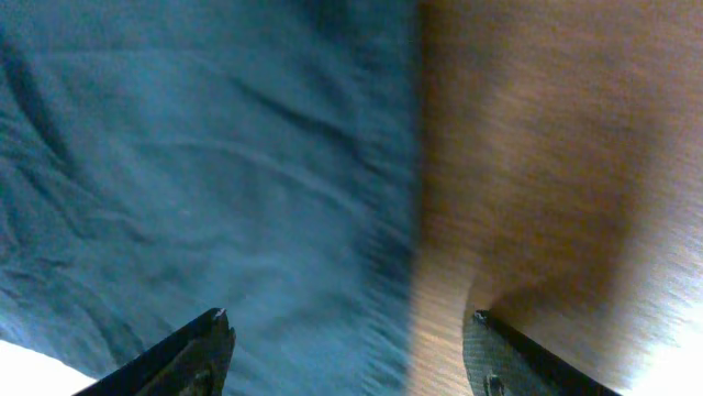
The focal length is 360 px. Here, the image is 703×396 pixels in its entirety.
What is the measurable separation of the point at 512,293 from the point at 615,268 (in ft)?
0.078

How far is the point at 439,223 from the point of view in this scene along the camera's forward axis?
3.93 inches

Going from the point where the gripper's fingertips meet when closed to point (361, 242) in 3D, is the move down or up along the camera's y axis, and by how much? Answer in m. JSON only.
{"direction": "up", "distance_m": 0.021}

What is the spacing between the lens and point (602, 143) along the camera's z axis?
7.8 centimetres

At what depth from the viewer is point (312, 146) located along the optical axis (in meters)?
0.108

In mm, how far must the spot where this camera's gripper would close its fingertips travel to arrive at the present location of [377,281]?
20

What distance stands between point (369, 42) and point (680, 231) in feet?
0.272

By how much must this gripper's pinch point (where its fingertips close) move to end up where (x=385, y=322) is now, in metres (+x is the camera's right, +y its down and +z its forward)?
(0.012, 0.005, 0.018)

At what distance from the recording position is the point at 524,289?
9.2 centimetres

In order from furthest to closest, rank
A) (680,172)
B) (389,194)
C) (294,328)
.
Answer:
(294,328) > (389,194) > (680,172)

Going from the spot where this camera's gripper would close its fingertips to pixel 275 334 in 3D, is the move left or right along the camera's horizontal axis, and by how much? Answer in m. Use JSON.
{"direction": "left", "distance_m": 0.027}

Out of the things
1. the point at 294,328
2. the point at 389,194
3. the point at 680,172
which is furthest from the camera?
the point at 294,328

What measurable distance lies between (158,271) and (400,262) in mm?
115

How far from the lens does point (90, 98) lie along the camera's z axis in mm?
145

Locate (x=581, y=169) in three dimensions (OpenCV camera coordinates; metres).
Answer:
(0.054, -0.006, 0.081)

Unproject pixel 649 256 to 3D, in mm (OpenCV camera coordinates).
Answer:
(66, 13, 78)

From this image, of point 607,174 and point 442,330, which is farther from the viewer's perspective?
point 442,330

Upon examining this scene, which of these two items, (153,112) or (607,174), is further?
(153,112)

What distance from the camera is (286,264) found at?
12.1cm

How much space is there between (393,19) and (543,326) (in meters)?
0.088

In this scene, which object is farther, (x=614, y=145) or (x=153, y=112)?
(x=153, y=112)

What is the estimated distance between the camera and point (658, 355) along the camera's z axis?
3.15 inches

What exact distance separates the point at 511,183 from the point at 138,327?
18.5cm

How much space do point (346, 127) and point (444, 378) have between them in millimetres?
81

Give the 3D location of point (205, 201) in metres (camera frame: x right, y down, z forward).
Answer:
(-0.053, 0.002, 0.132)

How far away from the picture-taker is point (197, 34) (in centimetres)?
11.2

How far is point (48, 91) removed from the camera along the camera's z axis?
0.506 ft
